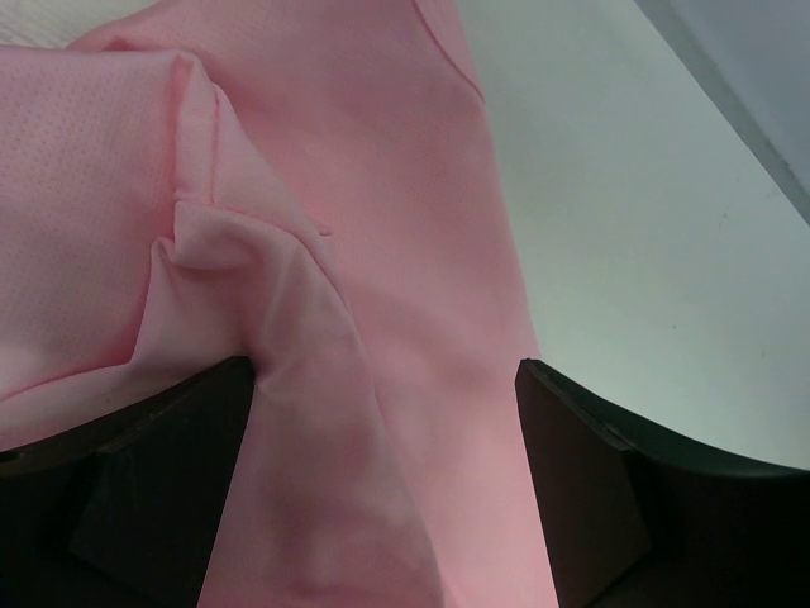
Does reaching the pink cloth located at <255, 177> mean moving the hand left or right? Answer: left
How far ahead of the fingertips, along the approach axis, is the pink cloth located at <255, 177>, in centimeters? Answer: ~3.4 cm
